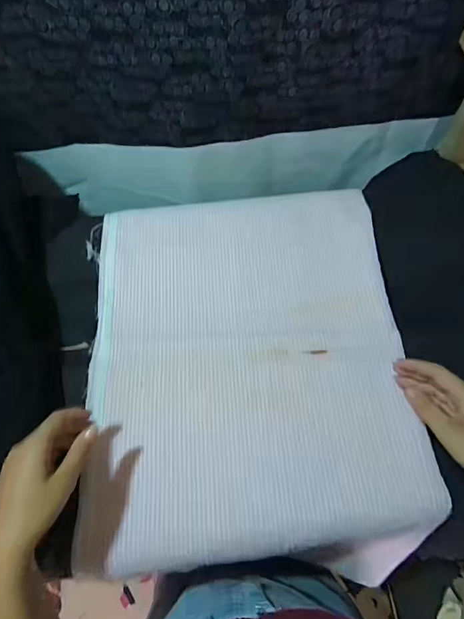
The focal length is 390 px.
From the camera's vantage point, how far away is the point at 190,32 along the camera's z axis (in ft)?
1.825

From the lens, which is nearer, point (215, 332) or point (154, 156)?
point (215, 332)

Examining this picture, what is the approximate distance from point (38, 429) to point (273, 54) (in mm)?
600

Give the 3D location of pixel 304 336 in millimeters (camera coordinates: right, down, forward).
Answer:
(94, 38, 528)

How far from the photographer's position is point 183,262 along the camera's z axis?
0.574 metres

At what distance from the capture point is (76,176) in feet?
2.617

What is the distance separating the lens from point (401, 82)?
0.668 metres

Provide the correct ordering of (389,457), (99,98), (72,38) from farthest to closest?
(99,98)
(72,38)
(389,457)

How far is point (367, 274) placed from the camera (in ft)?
1.704

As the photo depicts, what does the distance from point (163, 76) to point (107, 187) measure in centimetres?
28.9

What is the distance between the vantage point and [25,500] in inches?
12.01

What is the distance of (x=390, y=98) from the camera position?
0.691 m

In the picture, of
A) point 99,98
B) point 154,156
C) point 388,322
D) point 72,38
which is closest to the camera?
point 388,322

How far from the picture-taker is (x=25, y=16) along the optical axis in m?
0.526

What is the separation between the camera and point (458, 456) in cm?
36.7

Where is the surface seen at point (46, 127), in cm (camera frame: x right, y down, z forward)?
(-31.7, -30.7, 65.4)

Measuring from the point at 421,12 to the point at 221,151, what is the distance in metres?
0.351

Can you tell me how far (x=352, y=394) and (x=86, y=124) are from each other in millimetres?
606

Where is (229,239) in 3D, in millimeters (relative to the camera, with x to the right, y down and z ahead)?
(-7, -103, 586)

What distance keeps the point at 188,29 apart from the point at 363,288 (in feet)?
1.405

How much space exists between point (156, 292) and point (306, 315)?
21.2 centimetres

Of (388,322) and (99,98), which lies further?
(99,98)
